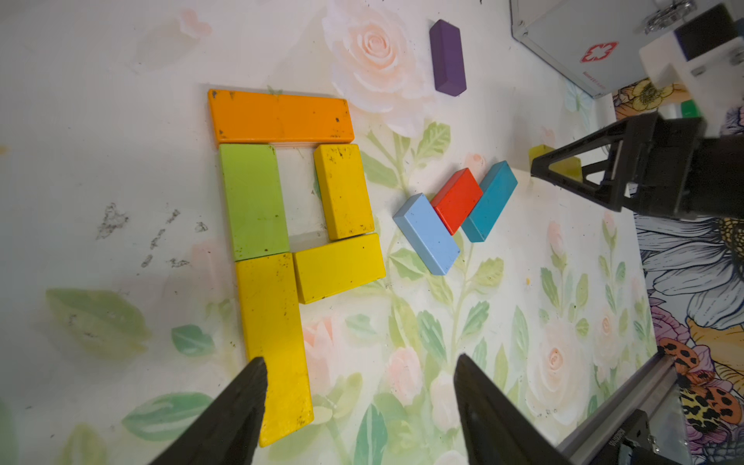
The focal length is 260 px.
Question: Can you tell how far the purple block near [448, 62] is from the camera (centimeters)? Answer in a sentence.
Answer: The z-distance from the camera to the purple block near [448, 62] is 24.7 centimeters.

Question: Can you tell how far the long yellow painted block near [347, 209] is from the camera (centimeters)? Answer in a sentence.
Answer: The z-distance from the camera to the long yellow painted block near [347, 209] is 17.4 centimeters.

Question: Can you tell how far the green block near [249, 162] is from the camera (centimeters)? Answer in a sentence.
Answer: The z-distance from the camera to the green block near [249, 162] is 14.7 centimeters.

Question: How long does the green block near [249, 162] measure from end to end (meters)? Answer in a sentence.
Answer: The overall length of the green block near [249, 162] works out to 0.059 meters.

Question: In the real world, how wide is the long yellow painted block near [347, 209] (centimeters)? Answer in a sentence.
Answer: The long yellow painted block near [347, 209] is approximately 3.2 centimeters in width.

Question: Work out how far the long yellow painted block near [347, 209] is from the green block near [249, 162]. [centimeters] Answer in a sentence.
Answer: The 3D distance between the long yellow painted block near [347, 209] and the green block near [249, 162] comes to 6.4 centimeters.

